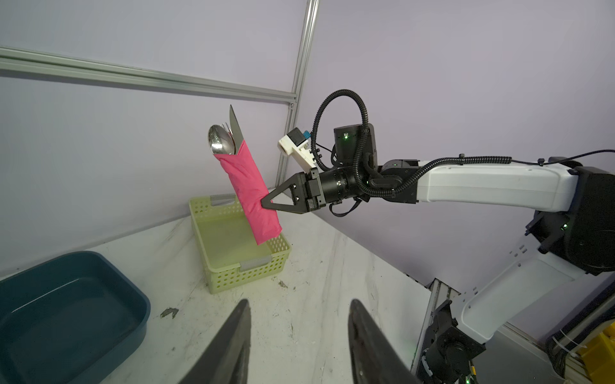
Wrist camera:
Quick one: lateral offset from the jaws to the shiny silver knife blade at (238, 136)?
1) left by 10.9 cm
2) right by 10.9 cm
1
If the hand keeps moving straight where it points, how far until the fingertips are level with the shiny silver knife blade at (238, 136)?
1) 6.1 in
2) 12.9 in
2
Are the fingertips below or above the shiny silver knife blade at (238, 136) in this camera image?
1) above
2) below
2
